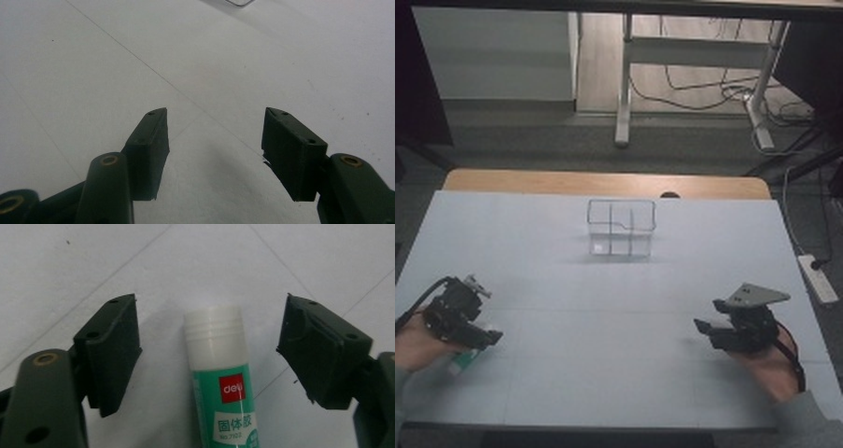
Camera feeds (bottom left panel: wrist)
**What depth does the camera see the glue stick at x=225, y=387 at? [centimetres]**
9.5 cm.

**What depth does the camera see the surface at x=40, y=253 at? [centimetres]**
11.6 cm.

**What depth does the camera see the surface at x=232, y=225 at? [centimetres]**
12.2 cm.

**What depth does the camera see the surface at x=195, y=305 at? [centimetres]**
12.0 cm.

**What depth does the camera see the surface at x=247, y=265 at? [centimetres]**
12.2 cm.

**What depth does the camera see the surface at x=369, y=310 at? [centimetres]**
12.6 cm.

